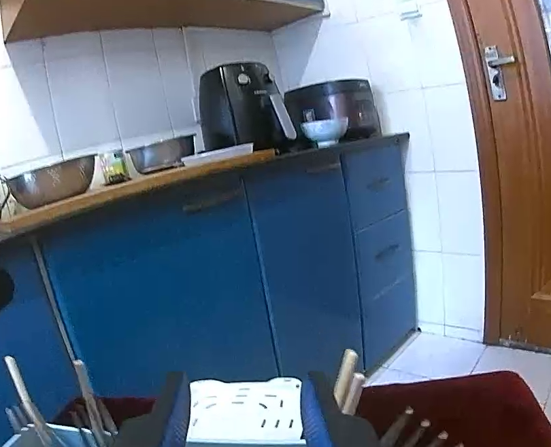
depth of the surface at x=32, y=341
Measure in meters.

It's roughly 0.588 m from the lens.

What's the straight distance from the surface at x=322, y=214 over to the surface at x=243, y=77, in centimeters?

They're about 46.2 cm apart.

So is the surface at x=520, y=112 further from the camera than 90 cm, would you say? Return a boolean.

True

